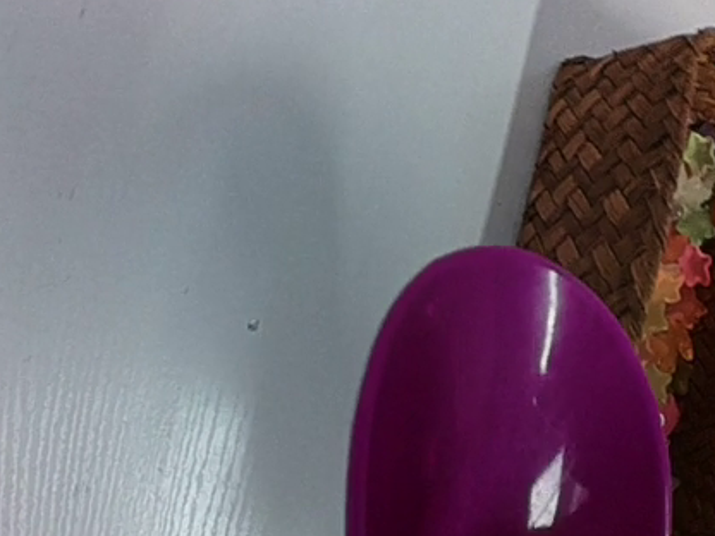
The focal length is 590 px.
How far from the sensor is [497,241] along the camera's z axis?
23.0 cm

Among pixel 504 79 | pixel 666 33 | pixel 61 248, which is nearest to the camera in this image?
pixel 61 248

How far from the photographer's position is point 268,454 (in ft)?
0.67

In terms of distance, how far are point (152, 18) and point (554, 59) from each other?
16.4 cm

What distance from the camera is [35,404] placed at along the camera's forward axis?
17.5 cm

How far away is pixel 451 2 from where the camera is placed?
215 millimetres

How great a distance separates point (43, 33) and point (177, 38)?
0.05 m

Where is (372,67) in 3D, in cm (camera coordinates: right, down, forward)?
(0.5, -7.3, 20.6)

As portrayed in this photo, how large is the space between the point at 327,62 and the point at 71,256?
4.35 inches

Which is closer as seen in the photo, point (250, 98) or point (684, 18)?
point (250, 98)

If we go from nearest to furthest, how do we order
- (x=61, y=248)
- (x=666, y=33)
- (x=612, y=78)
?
1. (x=61, y=248)
2. (x=612, y=78)
3. (x=666, y=33)

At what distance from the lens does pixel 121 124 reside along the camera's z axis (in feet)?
0.58

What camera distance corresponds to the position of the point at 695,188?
239 millimetres

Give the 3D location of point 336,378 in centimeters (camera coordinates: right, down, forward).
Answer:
(-0.8, 4.0, 21.1)

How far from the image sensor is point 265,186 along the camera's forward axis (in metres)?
0.20

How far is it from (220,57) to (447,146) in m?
0.09

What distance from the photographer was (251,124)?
19.3 cm

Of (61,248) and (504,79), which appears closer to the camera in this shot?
(61,248)

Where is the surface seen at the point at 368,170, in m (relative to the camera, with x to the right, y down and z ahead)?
(0.004, -0.035, 0.209)

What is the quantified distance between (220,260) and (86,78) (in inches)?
3.04

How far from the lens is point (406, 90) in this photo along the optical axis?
21.1 centimetres

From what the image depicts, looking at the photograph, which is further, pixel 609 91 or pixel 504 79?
pixel 504 79

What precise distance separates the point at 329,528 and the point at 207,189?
136 mm
